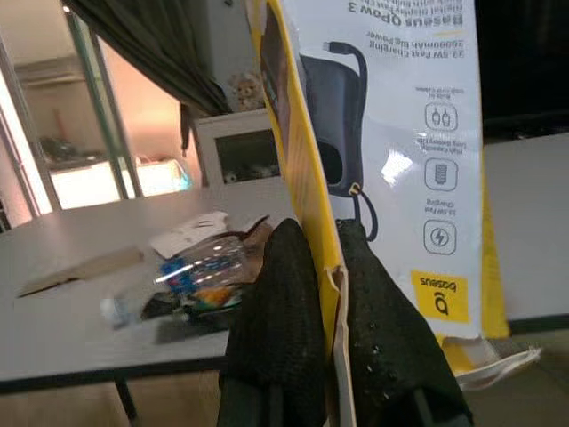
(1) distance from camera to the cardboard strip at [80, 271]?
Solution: approx. 54.9 cm
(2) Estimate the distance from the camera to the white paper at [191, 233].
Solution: approx. 57.2 cm
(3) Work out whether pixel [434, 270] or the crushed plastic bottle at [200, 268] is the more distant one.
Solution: the crushed plastic bottle at [200, 268]
